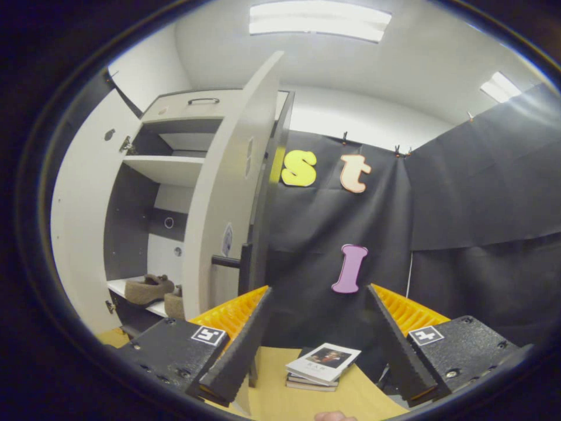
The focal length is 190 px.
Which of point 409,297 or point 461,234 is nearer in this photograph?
point 461,234

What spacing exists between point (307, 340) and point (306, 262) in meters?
0.494

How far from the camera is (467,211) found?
46.6cm

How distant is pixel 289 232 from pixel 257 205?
0.533m

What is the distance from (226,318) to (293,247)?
0.779 metres

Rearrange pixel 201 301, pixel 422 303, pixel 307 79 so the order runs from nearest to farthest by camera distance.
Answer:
pixel 201 301
pixel 422 303
pixel 307 79

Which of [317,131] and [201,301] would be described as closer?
[201,301]

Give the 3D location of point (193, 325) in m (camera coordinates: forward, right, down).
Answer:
(0.073, -0.051, 0.067)

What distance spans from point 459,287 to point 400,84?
2.056m

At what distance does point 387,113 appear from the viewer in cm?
136.4

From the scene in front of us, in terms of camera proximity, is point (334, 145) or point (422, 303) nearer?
point (422, 303)

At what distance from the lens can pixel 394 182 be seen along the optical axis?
87.8 cm

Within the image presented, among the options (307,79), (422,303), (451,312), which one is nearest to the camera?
(451,312)

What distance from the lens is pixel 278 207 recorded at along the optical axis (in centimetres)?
91.5

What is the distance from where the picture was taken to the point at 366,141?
3.235 feet

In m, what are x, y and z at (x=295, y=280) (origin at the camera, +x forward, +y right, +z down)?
(0.830, 0.063, 0.379)

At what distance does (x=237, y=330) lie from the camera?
8.3 cm

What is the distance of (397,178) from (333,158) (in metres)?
0.384

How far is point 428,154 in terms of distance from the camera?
0.711m

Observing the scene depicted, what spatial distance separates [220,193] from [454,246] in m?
0.855

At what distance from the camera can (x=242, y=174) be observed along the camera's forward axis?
0.758 ft

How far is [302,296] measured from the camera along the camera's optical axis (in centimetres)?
81.0

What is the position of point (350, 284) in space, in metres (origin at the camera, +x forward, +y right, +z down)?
(0.792, 0.324, 0.410)
